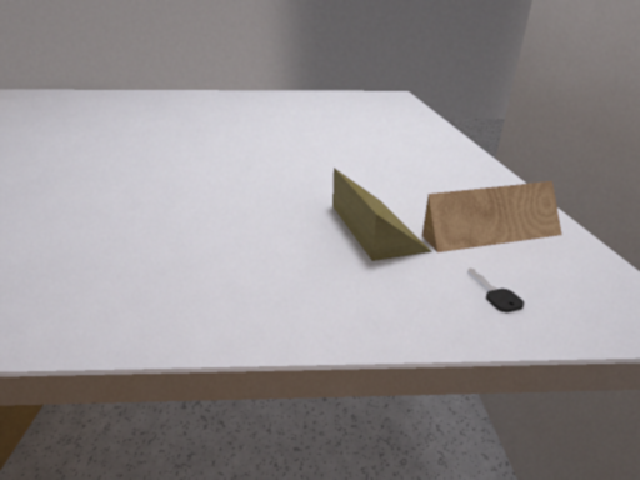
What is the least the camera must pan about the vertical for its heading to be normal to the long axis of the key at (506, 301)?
Approx. 72°
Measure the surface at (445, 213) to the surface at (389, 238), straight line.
Approx. 0.068 m
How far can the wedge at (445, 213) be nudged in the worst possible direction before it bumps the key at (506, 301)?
Approx. 0.034 m
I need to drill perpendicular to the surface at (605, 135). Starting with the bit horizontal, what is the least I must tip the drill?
Approx. 0°
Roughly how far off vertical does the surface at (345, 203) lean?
Approx. 0°
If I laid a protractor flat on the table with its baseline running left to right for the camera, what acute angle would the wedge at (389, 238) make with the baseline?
Approx. 74°
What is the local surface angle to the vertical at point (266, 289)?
Approx. 90°
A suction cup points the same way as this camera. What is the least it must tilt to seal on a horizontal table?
Approx. 60°
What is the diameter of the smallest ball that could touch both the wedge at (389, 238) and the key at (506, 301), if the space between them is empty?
Approx. 0.039 m
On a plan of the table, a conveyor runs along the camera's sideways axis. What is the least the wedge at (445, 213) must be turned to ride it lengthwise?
Approx. 15°
